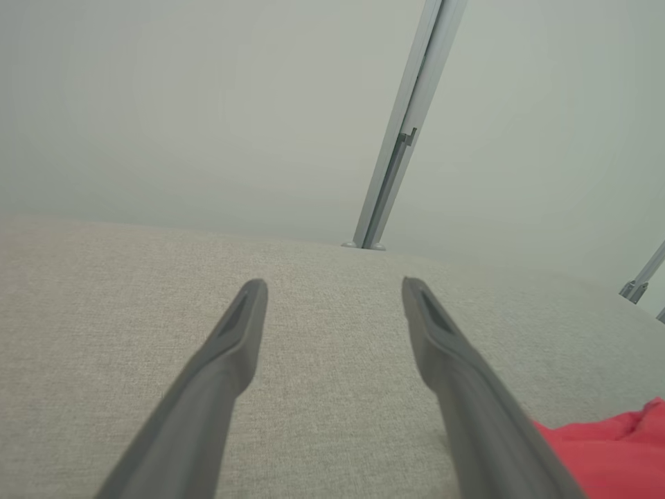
How far apart, point to point, are the surface at column 661, row 278 and the surface at column 593, row 168? No need to be exact.
Answer: 0.53m.
is the surface at column 253, row 407 closer than 0.31m to the camera
Answer: Yes.
In this picture, how far from the camera is the surface at column 575, row 195? No need to be exact.
Answer: 0.86m.
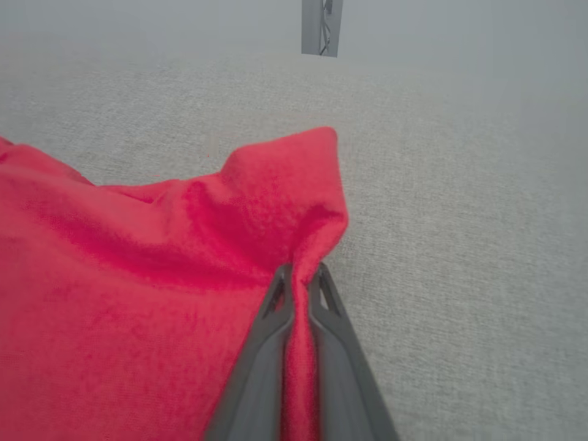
How far apart, point to point, are the surface at column 410, row 111 and the surface at column 274, row 41? No need to be exact.
Answer: 0.46m.
is the surface at column 538, row 339 closer than 0.2m to the camera
Answer: Yes.
In this picture, how far from the camera is the surface at column 466, row 363? No need to be exact.
Answer: 0.12m.
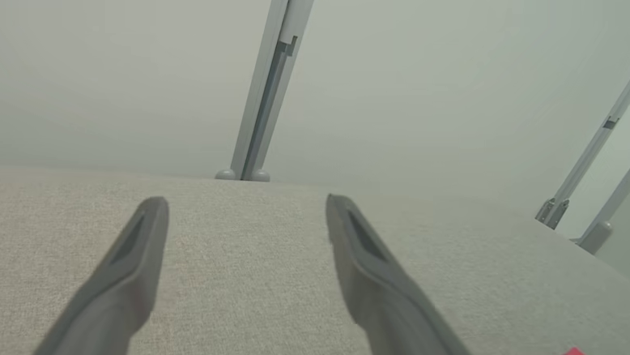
How far apart, point to point, are the surface at column 586, row 91 and the surface at column 486, row 330? No need to be exact.
Answer: 1.00m.
is the surface at column 559, row 220 closer than 0.7m to the camera
Answer: No.
In this picture, how far from the camera is the surface at column 597, row 228? No need to be exact.
Answer: 1.20m.
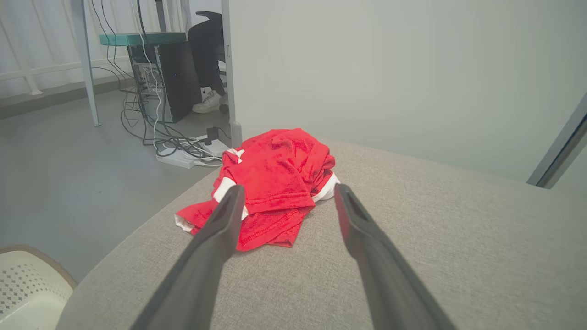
How far apart, point to point, are the surface at column 164, row 127 and the surface at column 417, row 227? No need to be exact.
Answer: 1.54m.
is the surface at column 373, row 158 closer than 0.3m to the camera
Answer: No.
In this picture, how far from the camera is the surface at column 164, row 127? No need to be exact.
Answer: 1.44m.
